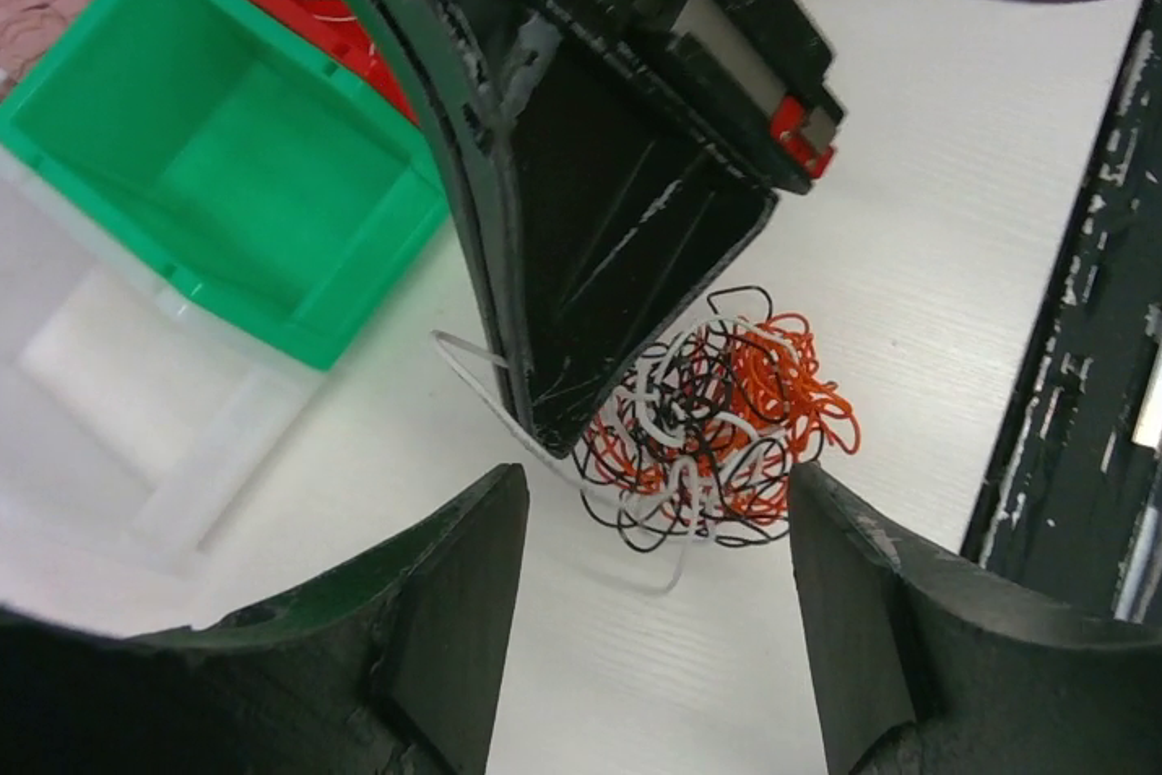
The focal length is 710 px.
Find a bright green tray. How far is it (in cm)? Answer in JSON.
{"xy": [239, 158], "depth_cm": 39.2}
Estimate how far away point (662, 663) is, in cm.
33.1
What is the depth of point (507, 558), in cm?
12.8
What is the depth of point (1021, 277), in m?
0.340
